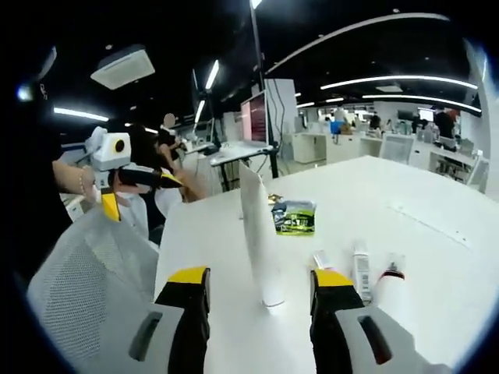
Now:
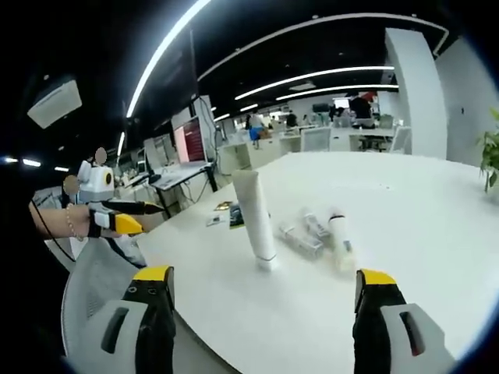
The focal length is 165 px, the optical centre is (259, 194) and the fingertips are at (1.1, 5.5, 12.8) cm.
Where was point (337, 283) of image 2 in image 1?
out of view
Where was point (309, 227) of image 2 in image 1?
[352, 275]
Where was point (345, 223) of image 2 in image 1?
[401, 287]
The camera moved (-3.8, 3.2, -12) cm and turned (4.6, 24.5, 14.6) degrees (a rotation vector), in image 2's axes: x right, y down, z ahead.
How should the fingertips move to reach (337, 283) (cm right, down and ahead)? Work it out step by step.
Same point in image 1: out of view, so can't triangulate
Depth ≈ 21.8 cm
Right of the camera ≈ 12.9 cm
Down from the camera ≈ 14.4 cm
From the fingertips = (right, down, depth) − fingertips = (12.9, 14.4, 21.8) − (1.1, 5.5, 12.8) = (11.8, 8.9, 9.0) cm
Between the fingers? no
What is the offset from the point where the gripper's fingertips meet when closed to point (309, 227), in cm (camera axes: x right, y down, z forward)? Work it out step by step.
Same point in image 1: (352, 275)
Lens distortion: too large to triangulate
Depth ≈ 33.8 cm
Right of the camera ≈ 10.9 cm
Down from the camera ≈ 7.1 cm
From the fingertips = (right, down, depth) − fingertips = (10.9, 7.1, 33.8) − (1.1, 5.5, 12.8) = (9.8, 1.6, 21.0) cm
Between the fingers? no
